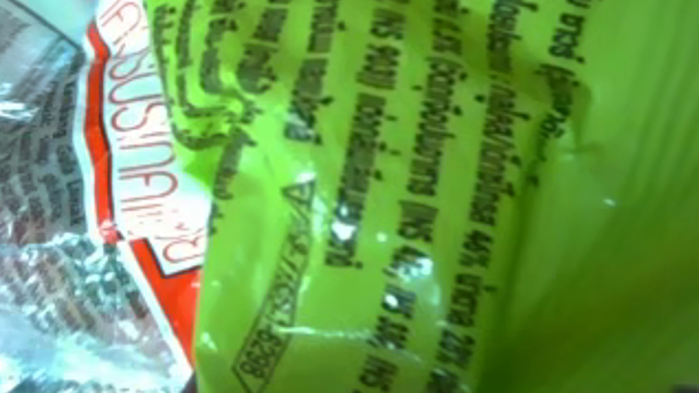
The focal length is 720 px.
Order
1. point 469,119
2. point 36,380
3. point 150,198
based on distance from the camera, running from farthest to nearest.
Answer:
1. point 36,380
2. point 150,198
3. point 469,119

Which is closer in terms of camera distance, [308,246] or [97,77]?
[308,246]

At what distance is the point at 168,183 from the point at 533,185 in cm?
4.3

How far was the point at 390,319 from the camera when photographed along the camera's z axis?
0.063 metres

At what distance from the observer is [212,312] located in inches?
2.58

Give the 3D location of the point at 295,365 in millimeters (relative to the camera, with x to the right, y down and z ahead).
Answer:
(-5, 15, 64)

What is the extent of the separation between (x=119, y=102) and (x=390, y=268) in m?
0.045

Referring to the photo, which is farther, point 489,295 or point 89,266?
point 89,266

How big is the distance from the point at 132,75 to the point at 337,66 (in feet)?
0.114

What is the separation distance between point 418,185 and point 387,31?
0.046 feet

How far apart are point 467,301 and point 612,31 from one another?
2.7cm

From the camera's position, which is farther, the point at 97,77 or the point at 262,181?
the point at 97,77

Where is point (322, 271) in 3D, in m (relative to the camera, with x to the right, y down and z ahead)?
(-0.003, 0.007, 0.064)

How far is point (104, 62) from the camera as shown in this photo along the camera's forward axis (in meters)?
0.090

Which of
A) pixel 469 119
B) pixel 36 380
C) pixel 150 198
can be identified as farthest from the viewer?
pixel 36 380

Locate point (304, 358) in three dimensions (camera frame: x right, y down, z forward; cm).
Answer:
(-0.4, 1.4, 6.4)

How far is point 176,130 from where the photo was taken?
0.074m

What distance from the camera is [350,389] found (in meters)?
0.064

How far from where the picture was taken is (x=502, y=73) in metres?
0.064

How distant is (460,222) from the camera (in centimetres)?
6.3

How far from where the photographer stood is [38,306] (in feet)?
0.331

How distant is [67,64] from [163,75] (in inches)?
1.43

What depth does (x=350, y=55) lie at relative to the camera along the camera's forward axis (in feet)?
0.210
